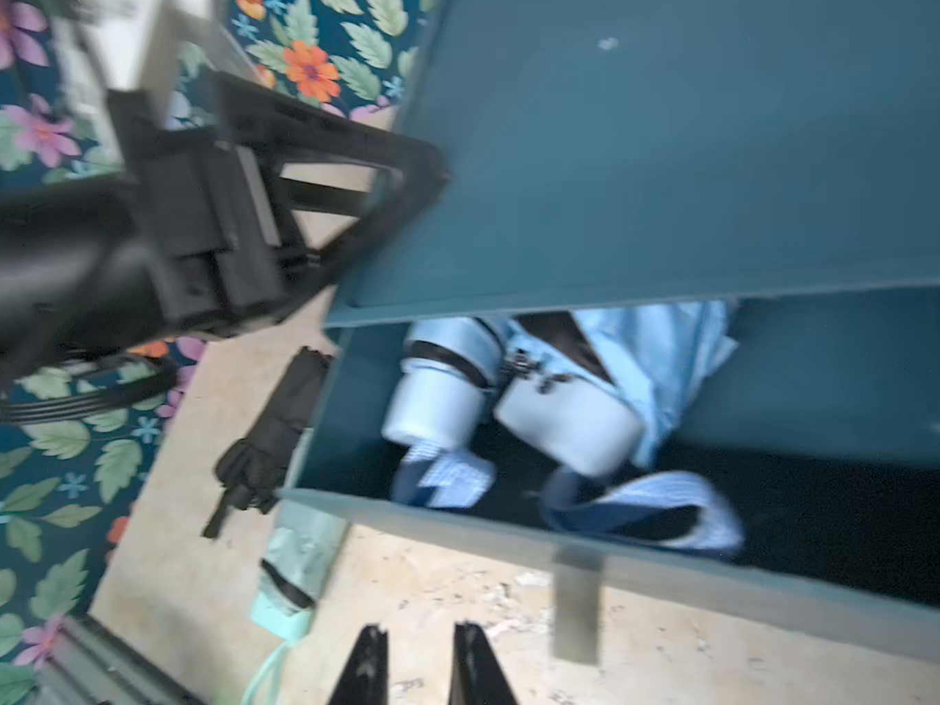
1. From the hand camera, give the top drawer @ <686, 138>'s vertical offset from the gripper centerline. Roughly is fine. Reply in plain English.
Shift 0.09 meters up to line up.
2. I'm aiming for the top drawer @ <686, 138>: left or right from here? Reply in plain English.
My answer: right.
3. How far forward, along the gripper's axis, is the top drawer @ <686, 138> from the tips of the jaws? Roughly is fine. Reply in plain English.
I'd say 0.08 meters.
